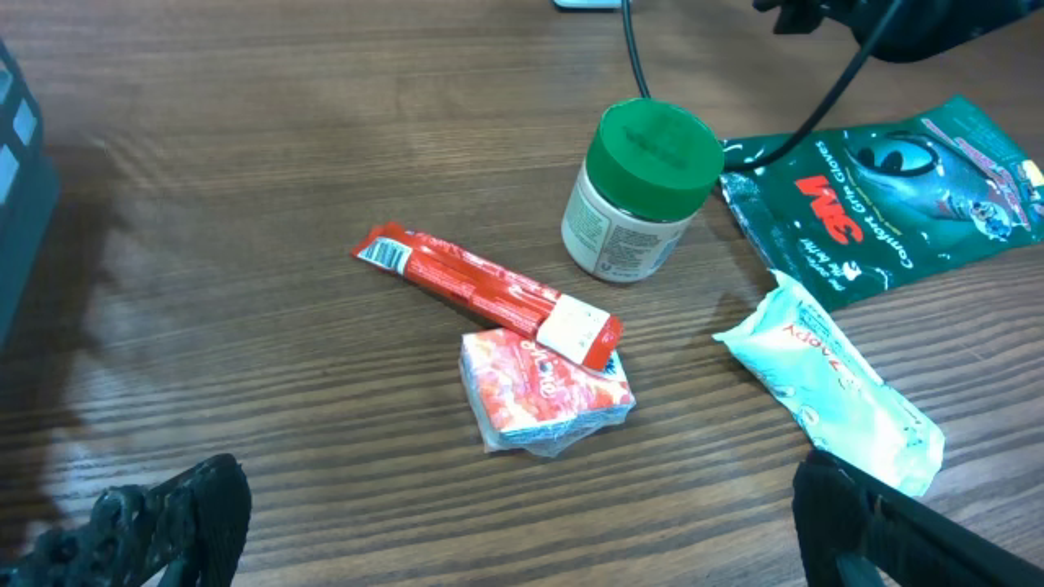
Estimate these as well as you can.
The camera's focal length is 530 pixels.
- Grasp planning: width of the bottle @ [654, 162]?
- Approx. 2.4 inches.
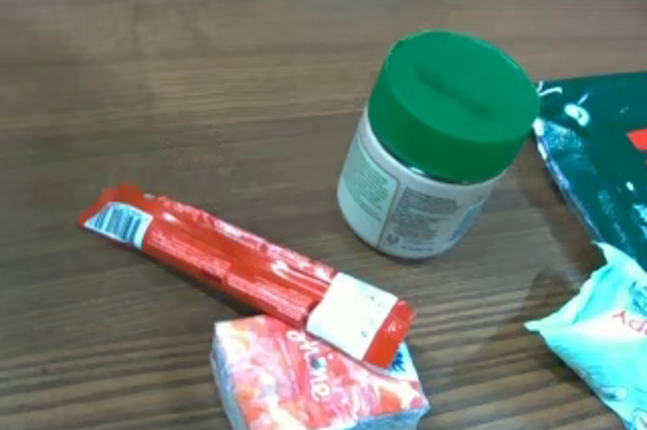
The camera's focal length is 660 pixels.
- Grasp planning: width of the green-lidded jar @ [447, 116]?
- Approx. 2.4 inches.
